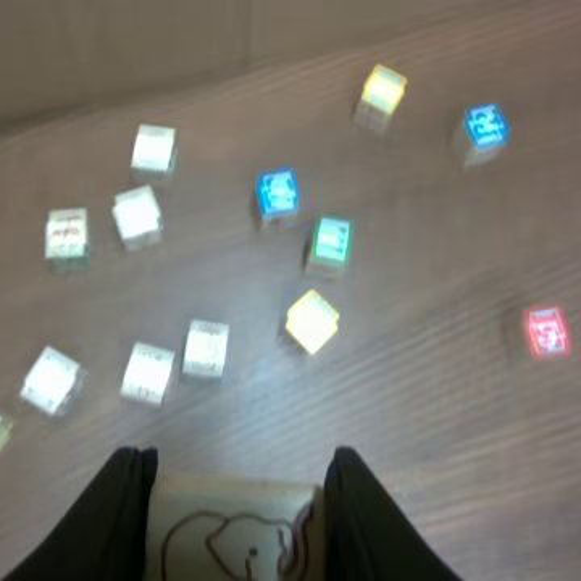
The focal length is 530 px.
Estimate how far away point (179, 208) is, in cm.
44.5
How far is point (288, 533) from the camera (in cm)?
8.0
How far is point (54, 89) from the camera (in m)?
0.450
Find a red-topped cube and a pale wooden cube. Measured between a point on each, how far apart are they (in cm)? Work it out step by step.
Red-topped cube: at (547, 330), depth ≈ 38.6 cm
Pale wooden cube: at (52, 384), depth ≈ 37.1 cm
Gap in the image plane ≈ 36.4 cm
Depth gap = 38.6 - 37.1 = 1.5 cm
Straight-line distance = sqrt(gap in the image plane^2 + depth gap^2) = sqrt(36.4^2 + 1.5^2) = 36.4 cm
